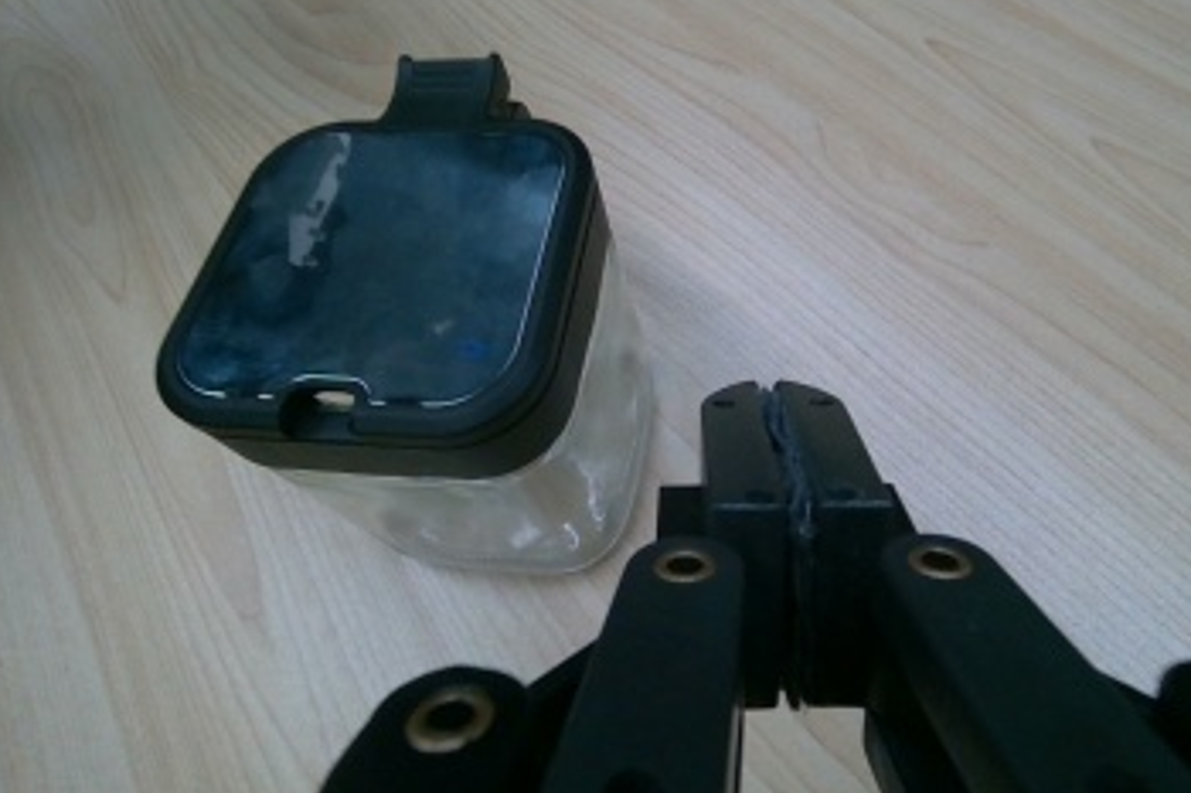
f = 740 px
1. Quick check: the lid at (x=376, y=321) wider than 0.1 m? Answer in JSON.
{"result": false}
